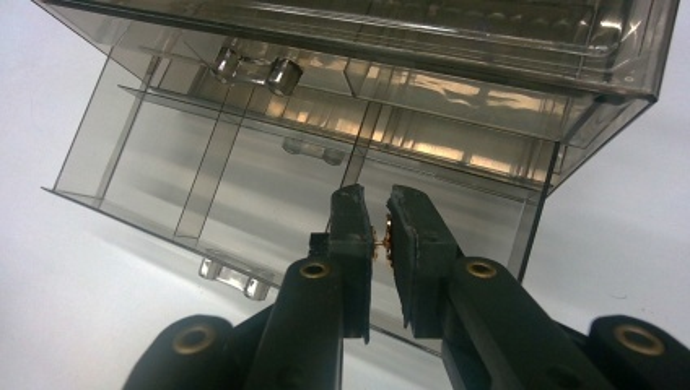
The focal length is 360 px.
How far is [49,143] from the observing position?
0.273 meters

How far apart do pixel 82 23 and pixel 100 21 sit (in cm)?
1.7

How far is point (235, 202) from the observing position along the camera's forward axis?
21.8 cm

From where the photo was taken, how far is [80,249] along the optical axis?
23.8 centimetres

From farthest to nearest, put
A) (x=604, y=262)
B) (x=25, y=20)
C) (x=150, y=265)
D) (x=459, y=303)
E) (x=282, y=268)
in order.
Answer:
(x=25, y=20) → (x=150, y=265) → (x=282, y=268) → (x=604, y=262) → (x=459, y=303)

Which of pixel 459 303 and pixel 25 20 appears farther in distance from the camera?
pixel 25 20

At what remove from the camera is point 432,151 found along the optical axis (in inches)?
7.65

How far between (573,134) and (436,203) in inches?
3.45

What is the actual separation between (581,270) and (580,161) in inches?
2.87

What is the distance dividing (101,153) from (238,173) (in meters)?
0.074

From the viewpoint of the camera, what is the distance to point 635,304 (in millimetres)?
154

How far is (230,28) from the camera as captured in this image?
0.118m

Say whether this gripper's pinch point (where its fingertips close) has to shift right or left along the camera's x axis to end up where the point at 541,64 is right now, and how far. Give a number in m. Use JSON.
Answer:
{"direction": "right", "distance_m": 0.039}

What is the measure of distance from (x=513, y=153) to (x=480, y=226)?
4.2 centimetres

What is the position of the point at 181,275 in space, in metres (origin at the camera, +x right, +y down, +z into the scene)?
(-0.099, 0.049, 0.214)

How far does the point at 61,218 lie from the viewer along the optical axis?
0.250 m

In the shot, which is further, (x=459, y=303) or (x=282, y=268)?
(x=282, y=268)

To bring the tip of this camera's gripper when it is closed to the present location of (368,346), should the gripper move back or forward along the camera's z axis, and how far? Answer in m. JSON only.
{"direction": "forward", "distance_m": 0.065}

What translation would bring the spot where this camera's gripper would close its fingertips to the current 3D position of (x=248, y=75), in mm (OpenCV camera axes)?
(-45, -52, 21)

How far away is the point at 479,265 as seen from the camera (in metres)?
0.072

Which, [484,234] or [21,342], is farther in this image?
[21,342]

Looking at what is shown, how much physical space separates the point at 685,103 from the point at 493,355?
19.7cm

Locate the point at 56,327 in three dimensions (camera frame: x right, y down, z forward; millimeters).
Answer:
(-186, 86, 227)

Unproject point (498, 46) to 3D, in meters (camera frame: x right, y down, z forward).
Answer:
(0.040, -0.038, 0.090)

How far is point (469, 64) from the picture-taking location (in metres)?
0.091

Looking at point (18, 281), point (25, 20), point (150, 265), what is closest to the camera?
point (150, 265)

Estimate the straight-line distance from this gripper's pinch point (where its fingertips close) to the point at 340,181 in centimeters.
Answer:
9.3
